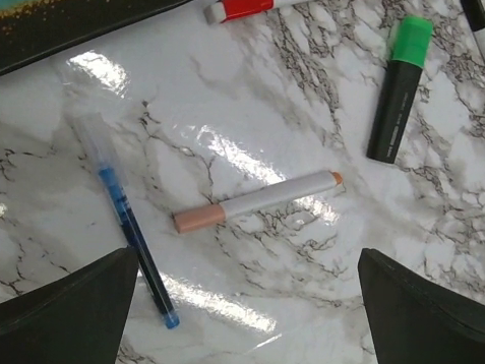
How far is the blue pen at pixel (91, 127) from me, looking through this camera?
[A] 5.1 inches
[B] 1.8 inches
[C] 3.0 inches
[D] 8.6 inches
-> D
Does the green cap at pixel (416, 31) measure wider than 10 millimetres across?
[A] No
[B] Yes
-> B
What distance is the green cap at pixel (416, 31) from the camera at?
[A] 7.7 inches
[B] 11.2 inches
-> B
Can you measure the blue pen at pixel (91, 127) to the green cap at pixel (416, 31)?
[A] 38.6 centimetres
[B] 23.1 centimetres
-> B
